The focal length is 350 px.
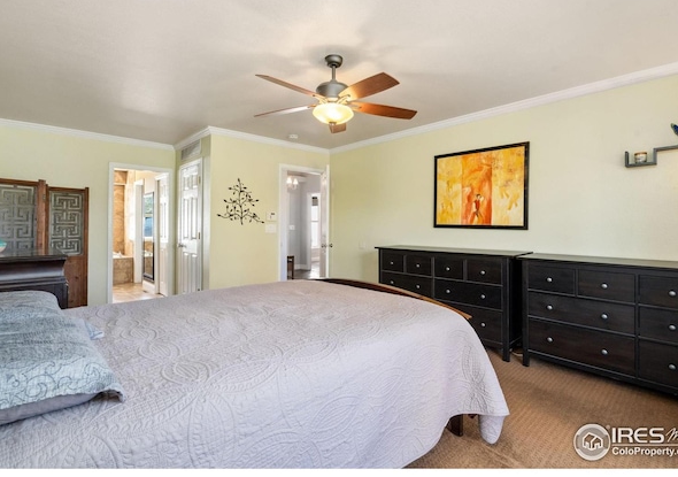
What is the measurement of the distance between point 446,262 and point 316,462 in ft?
8.55

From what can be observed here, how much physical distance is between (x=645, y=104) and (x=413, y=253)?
2304 millimetres

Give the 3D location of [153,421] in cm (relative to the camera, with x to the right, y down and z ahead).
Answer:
(-48, 47, 92)

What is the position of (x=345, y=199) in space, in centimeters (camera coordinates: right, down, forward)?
(10, -60, 534)

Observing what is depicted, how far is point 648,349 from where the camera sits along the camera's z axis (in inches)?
94.2

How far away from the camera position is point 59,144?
4.54 m

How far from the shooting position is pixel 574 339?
2.74 metres

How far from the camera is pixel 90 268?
4817 mm

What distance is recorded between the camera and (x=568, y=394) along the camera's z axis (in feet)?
8.22

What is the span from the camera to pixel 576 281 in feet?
8.87

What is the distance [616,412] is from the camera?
7.42 ft

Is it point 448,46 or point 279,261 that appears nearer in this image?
point 448,46

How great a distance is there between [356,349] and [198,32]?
7.22 feet

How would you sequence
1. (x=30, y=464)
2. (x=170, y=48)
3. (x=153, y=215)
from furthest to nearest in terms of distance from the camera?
1. (x=153, y=215)
2. (x=170, y=48)
3. (x=30, y=464)

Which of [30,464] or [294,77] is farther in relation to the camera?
[294,77]

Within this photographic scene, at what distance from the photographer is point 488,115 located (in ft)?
12.0

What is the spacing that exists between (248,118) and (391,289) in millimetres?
2745

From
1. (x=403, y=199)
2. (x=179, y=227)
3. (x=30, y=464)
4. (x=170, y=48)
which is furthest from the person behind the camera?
(x=179, y=227)

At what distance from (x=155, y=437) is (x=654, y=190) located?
3.58 metres

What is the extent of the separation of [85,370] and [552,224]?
3.58 metres

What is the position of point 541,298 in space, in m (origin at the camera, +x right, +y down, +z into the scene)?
(1.70, 0.50, 2.90)

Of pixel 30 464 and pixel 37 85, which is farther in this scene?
pixel 37 85

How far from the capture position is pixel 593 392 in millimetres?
2531
